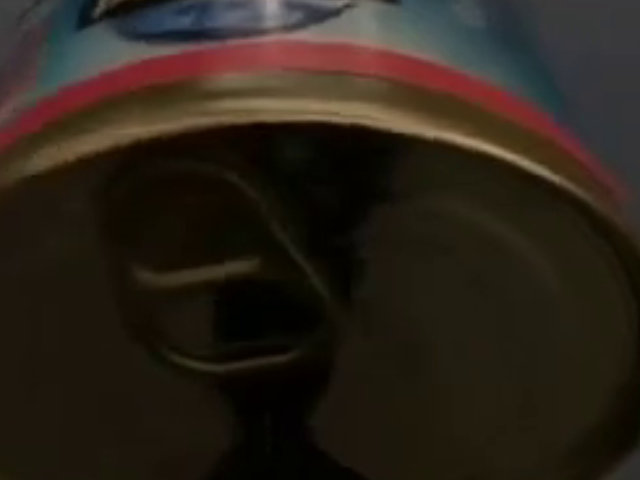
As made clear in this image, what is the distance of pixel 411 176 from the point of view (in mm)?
79

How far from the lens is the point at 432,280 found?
0.290 ft

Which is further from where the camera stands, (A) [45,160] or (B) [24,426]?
(B) [24,426]

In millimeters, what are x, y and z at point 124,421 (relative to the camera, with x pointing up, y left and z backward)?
(-21, 23, -97)

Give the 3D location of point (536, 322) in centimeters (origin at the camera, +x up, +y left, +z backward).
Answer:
(-0.9, -2.2, -9.3)

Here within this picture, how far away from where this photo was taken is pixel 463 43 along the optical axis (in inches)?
3.26

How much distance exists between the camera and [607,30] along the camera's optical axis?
0.22m

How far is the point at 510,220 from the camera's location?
3.32 inches

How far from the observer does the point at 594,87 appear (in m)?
0.21

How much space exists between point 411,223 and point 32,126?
0.04 metres

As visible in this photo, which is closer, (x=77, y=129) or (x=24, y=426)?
(x=77, y=129)

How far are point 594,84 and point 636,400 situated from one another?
12.4cm

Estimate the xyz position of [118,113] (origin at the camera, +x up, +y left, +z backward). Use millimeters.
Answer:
(10, 17, -70)

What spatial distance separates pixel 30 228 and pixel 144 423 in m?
0.03

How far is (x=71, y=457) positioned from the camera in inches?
3.96

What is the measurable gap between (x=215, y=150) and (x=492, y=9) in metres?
0.04

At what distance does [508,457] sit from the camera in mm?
107

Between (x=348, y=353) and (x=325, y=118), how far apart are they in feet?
0.11

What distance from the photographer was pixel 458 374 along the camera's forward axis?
0.10 meters

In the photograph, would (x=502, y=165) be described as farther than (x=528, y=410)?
No
